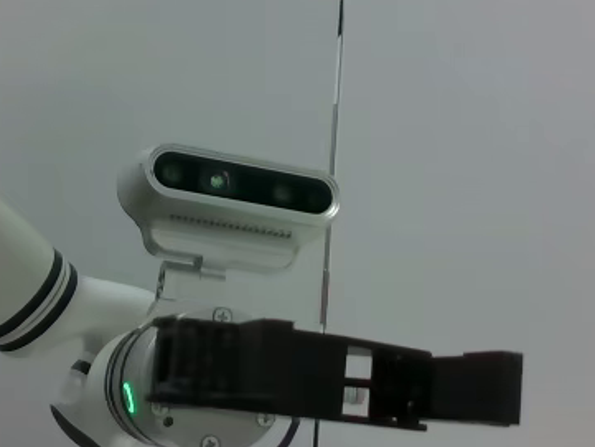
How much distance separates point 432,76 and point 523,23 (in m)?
0.079

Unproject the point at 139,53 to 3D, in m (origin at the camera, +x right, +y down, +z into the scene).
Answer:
(-0.124, -0.133, 0.777)

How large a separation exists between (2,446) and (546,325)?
1.505 feet

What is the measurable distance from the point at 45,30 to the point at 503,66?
0.358 meters

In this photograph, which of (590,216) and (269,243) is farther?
(590,216)

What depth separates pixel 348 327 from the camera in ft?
2.695

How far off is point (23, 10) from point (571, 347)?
0.517 meters

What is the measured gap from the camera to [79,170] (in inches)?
31.04

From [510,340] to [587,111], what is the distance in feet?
0.635

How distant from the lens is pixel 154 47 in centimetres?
77.6

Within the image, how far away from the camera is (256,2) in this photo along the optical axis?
77.5 centimetres

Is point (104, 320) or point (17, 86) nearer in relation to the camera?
point (104, 320)

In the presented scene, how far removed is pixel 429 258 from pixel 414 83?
0.141 metres

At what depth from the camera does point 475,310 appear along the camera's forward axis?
830mm

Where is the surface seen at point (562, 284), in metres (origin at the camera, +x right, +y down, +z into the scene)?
(0.214, 0.050, 0.832)

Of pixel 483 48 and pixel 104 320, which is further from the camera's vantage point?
pixel 483 48

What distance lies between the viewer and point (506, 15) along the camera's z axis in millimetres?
790

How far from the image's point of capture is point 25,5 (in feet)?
2.524

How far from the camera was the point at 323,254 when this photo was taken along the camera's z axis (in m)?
0.807

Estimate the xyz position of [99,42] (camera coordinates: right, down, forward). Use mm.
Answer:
(-154, -142, 774)

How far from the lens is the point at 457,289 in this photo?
0.825m
